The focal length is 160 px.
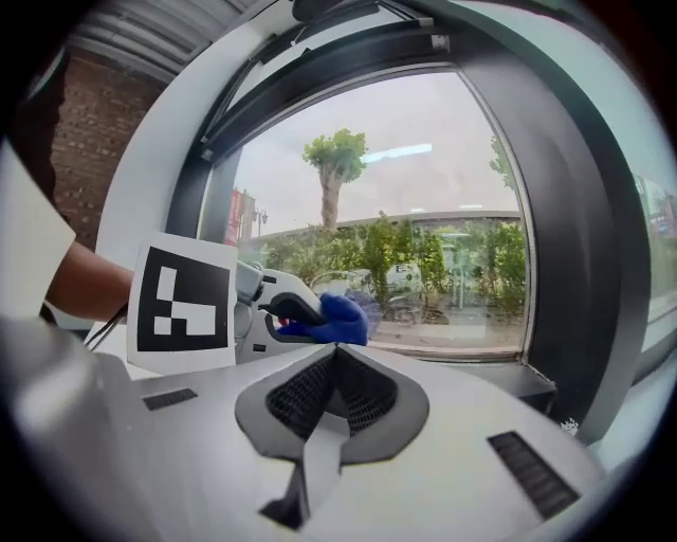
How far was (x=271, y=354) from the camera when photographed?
0.404 feet

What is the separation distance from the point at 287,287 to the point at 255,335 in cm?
5.1

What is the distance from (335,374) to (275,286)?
89 mm

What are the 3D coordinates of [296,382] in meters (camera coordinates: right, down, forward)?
(-0.021, 0.055, 0.066)

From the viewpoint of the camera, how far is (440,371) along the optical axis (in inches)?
2.50

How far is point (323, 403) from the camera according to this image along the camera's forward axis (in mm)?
86

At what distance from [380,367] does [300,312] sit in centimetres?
11.0

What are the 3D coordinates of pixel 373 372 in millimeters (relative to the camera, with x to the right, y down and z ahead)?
(17, 52, 71)

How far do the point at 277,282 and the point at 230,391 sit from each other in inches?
3.99

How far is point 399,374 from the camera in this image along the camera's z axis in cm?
6.5

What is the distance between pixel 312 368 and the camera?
0.253ft

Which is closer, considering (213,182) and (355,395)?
(355,395)

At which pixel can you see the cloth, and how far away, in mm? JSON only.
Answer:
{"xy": [342, 317], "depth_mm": 162}

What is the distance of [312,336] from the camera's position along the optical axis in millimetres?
158

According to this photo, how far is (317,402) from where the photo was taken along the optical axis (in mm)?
80

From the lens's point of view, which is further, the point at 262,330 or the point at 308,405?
the point at 262,330

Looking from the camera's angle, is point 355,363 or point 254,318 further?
point 254,318

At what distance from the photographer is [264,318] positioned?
0.127 m
